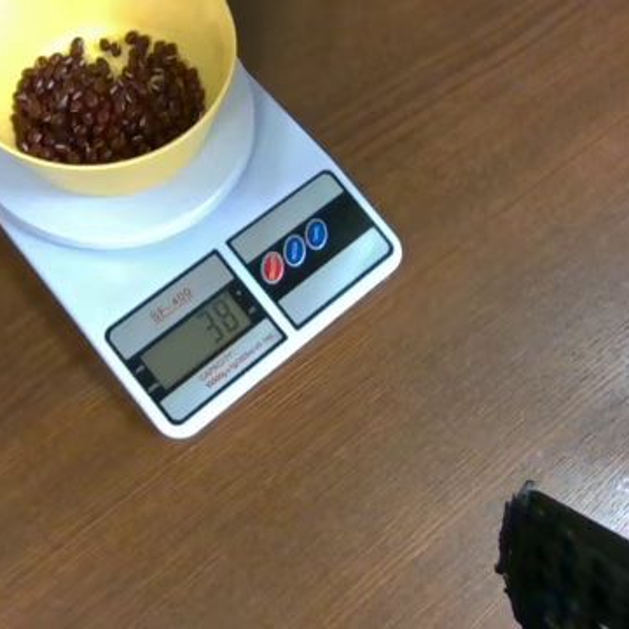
To grasp the white scale seen at (x=201, y=271), the jaws have to slide left.
For alignment with the pale-yellow bowl seen at (x=4, y=32), the direction of travel is left.
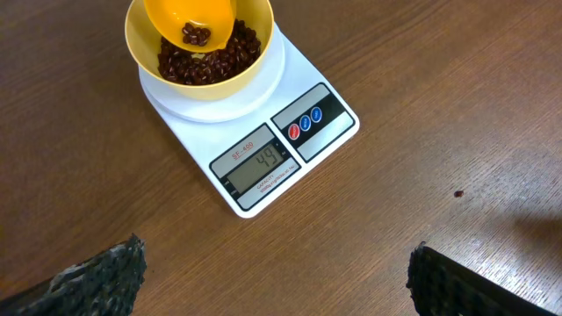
To grasp the scoop seen at (x=209, y=13), the jaws have to slide left.
For alignment with the pale-yellow bowl seen at (x=143, y=47), the direction of travel is left.
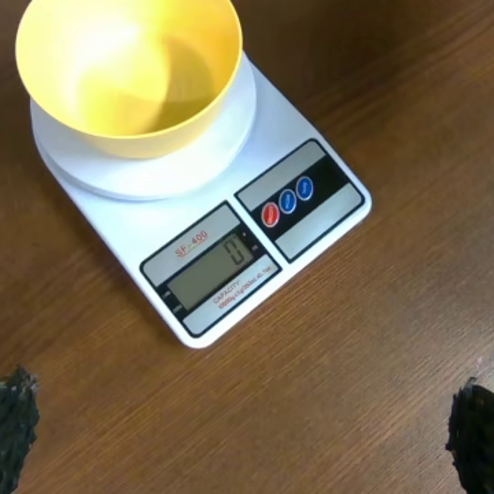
To grasp the grey display seen at (x=227, y=258), the jaws have to slide left.
For alignment with the blue tare button seen at (x=306, y=185), the direction of travel is right.
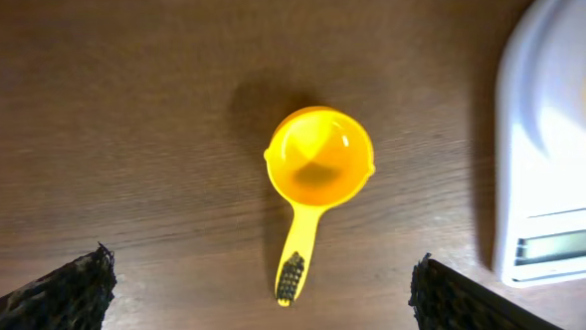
To grasp the scale seen at (x=540, y=133), the jaws have to slide right.
